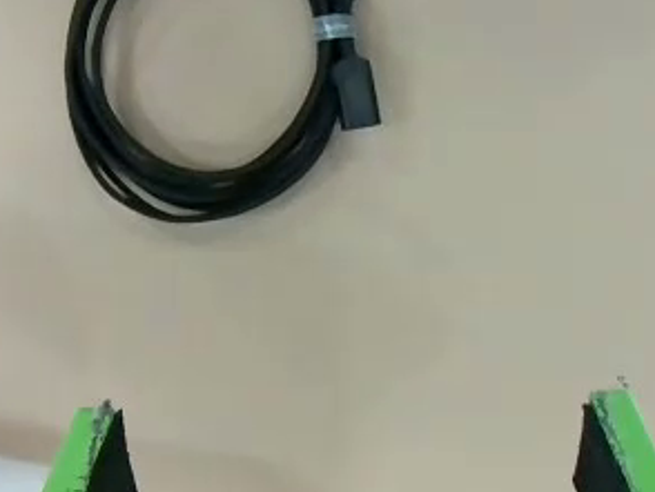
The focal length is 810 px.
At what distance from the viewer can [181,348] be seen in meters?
0.42

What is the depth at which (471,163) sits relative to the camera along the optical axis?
37.2 centimetres

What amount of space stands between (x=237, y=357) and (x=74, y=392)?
0.10 metres

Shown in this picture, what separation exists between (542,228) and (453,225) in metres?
0.04

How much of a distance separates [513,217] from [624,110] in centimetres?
7.3

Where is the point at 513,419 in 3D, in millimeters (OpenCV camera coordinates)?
(93, 87, 391)

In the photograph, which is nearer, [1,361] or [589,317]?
[589,317]

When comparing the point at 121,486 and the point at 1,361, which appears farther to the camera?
the point at 1,361

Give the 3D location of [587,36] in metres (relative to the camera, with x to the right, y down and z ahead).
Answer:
(0.119, -0.096, 0.351)

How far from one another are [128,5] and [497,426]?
0.28 m

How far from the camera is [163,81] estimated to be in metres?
0.39

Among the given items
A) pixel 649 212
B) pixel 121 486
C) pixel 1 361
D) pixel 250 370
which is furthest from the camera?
pixel 1 361

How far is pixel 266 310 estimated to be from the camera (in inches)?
15.90

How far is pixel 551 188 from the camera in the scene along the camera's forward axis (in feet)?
1.20

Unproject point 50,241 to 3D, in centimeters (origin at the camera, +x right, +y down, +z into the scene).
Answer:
(-15.0, -0.2, 42.0)

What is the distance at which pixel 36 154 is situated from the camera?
1.353 feet

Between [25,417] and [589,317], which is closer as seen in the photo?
[589,317]

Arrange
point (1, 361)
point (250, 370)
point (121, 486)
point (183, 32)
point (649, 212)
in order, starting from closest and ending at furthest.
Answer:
point (121, 486) → point (649, 212) → point (183, 32) → point (250, 370) → point (1, 361)

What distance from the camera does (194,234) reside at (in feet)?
1.32

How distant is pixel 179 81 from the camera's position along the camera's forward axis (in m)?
0.39

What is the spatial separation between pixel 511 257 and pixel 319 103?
116 millimetres

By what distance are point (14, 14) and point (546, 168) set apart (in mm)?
287

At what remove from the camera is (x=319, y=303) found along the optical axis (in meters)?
0.40
